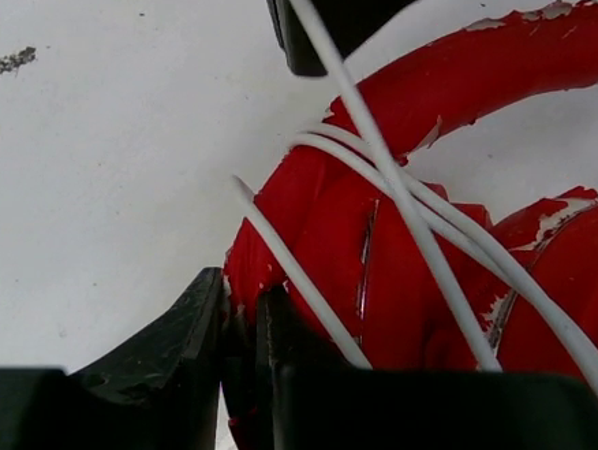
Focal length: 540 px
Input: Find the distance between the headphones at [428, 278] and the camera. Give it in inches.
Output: 4.7 in
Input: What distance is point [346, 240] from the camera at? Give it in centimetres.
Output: 12.2 cm
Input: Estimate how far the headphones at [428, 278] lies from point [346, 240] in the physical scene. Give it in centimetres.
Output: 2.0 cm
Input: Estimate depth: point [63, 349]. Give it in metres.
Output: 0.217 m
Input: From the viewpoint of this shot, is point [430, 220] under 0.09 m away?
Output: no
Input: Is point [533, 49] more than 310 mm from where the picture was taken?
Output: no
